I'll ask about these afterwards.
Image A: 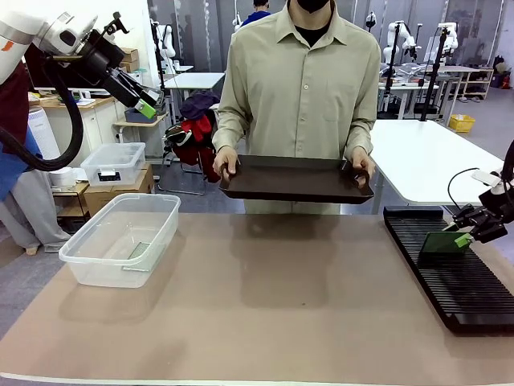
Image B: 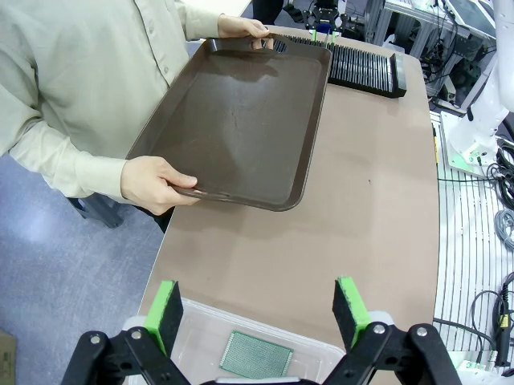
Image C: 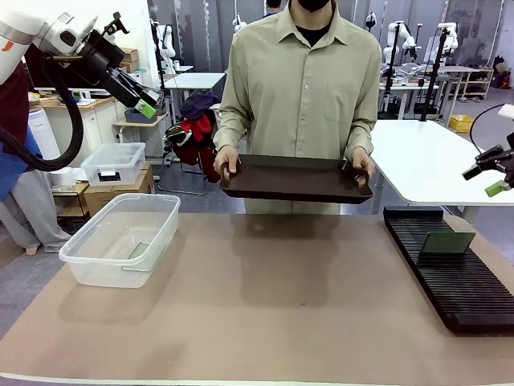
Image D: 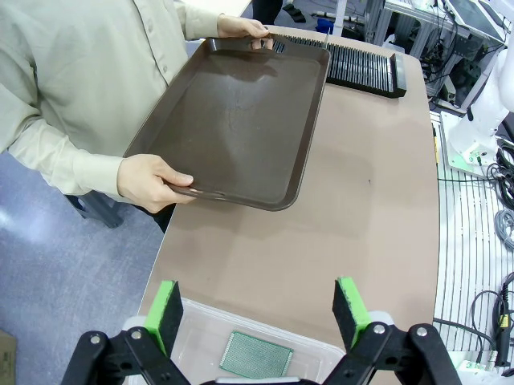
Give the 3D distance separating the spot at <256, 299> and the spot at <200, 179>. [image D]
approximately 25.3 cm
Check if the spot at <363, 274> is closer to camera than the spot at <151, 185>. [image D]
no
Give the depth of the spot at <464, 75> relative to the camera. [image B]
approximately 180.3 cm
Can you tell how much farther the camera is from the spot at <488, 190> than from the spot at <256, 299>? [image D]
approximately 23.7 cm
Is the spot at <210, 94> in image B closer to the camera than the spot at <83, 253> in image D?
yes
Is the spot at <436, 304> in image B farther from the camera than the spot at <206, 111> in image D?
yes
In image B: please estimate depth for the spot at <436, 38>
approximately 154.2 cm
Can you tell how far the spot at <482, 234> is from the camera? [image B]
approximately 70.5 cm
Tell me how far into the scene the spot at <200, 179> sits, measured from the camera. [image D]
approximately 44.7 cm
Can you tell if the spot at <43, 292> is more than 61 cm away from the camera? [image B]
yes
